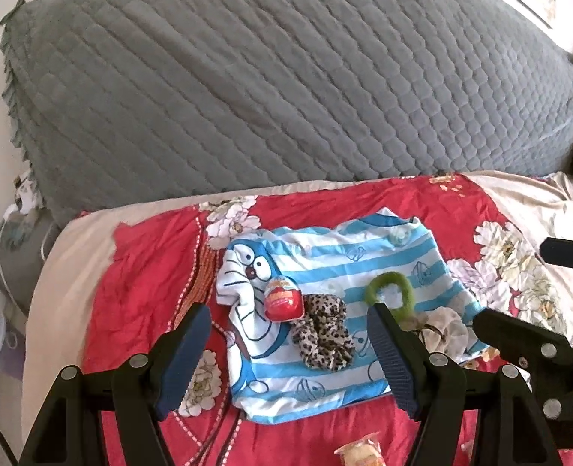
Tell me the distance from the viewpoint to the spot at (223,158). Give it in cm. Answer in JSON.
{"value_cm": 52.5}
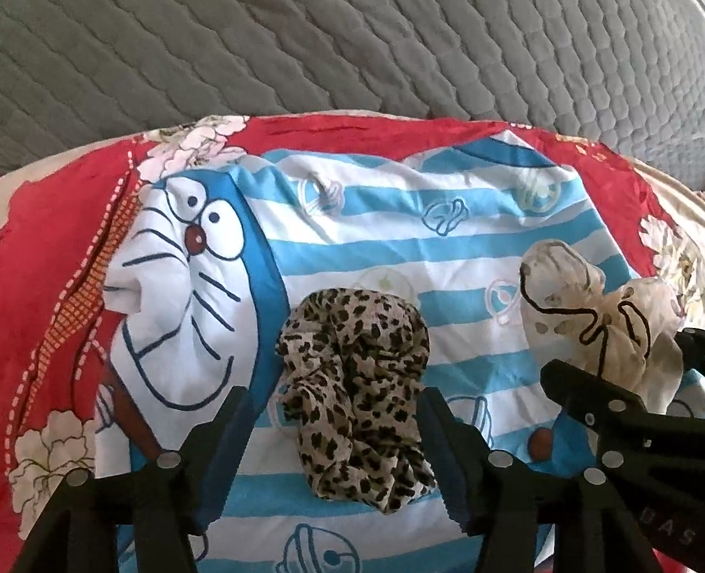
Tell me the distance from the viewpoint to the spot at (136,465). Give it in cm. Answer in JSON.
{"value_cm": 10.1}
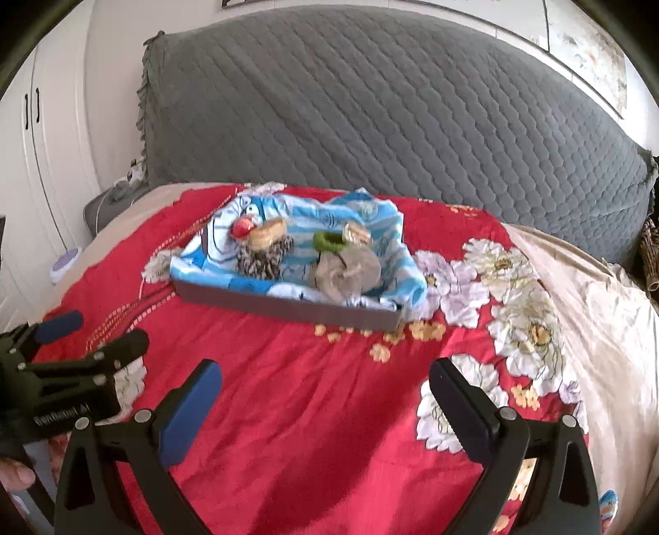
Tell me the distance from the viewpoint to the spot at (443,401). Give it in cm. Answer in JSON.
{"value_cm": 9.0}
